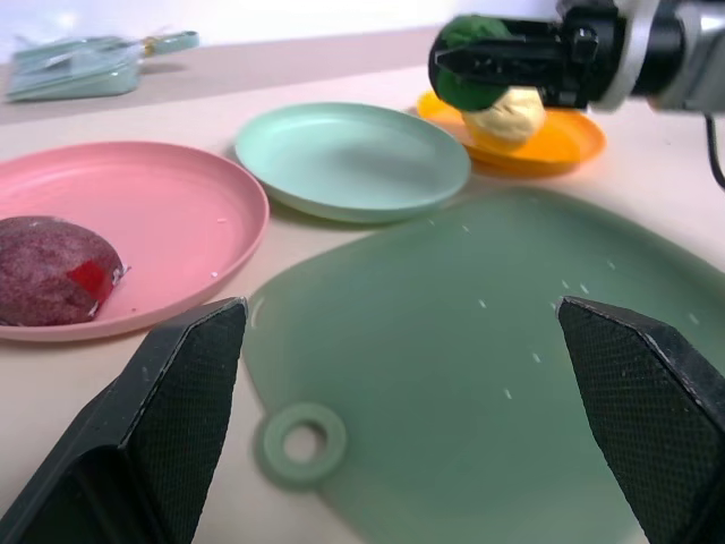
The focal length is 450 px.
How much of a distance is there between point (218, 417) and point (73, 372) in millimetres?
161

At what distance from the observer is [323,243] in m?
0.299

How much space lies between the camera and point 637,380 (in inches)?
2.87

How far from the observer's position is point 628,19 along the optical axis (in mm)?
255

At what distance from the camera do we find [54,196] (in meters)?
0.300

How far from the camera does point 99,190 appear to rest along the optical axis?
0.311 m

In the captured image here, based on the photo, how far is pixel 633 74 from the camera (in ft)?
0.853

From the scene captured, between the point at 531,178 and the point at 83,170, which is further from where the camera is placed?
the point at 531,178

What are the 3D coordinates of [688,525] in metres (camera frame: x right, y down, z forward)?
(0.046, 0.036, 0.063)

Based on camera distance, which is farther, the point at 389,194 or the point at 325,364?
the point at 389,194

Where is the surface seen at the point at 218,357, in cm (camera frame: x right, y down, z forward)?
(-2.7, 1.6, 8.5)

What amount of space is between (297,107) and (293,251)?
7.54 inches

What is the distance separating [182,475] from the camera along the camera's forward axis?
0.069 metres

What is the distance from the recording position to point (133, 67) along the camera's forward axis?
1.600 ft

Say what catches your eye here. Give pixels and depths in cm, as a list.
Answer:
- pale yellow pear (510, 113): 39.3 cm

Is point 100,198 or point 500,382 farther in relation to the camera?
point 100,198

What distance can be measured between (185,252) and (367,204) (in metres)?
0.133

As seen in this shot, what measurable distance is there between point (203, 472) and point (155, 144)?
322mm
